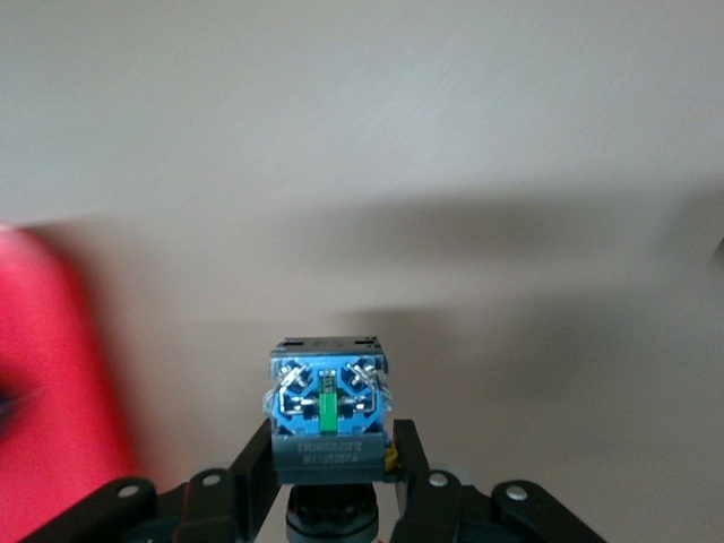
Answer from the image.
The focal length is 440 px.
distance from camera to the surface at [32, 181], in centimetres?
Looks like 22.5 centimetres.

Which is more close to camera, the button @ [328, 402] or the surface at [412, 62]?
The button @ [328, 402] is closer.

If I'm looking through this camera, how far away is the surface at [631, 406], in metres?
It's about 0.200 metres away.

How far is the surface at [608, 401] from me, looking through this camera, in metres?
It's roughly 0.201 metres from the lens.

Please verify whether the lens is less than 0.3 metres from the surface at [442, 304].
Yes

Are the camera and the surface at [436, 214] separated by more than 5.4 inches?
Yes

